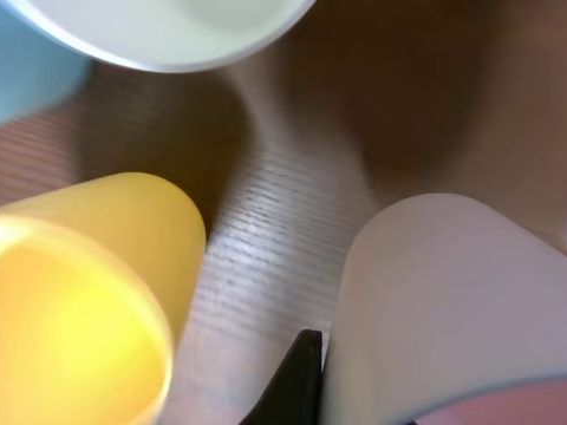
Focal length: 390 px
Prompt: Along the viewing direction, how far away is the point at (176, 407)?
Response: 22.5 centimetres.

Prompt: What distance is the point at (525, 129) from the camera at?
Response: 16.0 centimetres.

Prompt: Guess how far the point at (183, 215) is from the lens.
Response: 15.8 centimetres.

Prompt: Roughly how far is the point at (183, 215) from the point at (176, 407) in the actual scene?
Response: 13.2 centimetres.

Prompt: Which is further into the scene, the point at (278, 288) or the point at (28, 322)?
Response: The point at (278, 288).

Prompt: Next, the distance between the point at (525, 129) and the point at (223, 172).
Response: 13.5 centimetres.

